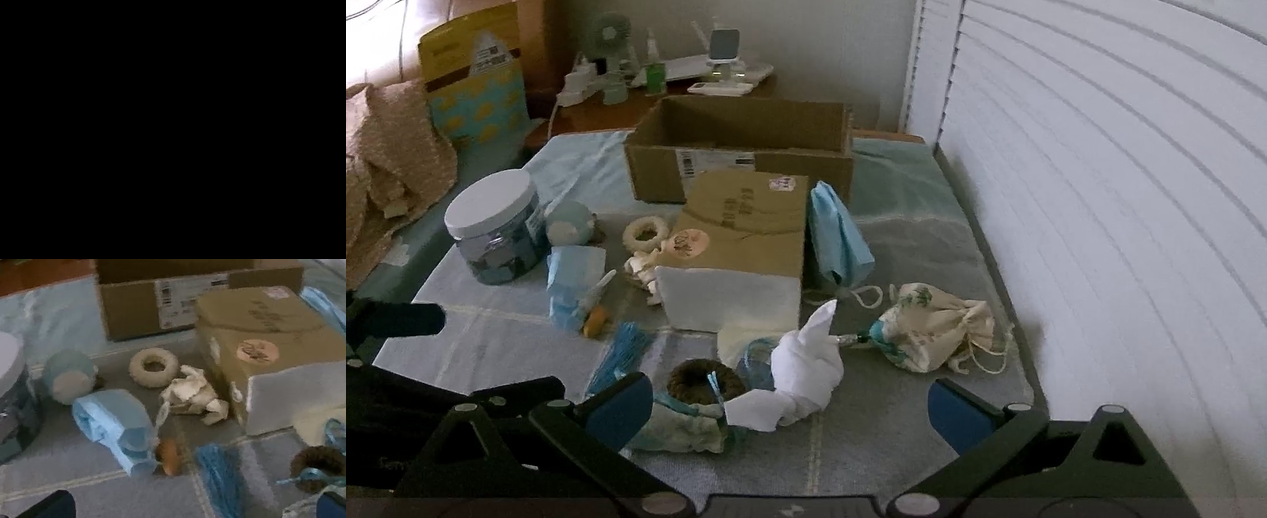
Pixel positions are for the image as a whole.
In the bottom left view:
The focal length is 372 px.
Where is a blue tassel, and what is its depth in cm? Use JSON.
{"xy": [224, 491], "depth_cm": 24.5}
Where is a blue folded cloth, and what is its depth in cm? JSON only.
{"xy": [114, 421], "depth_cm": 24.6}
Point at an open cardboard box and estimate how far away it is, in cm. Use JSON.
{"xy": [196, 282], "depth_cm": 35.9}
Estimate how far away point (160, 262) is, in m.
0.463
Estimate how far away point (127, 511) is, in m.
0.240
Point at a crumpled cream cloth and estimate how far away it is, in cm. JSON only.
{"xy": [196, 396], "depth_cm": 28.5}
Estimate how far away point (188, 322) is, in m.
0.391
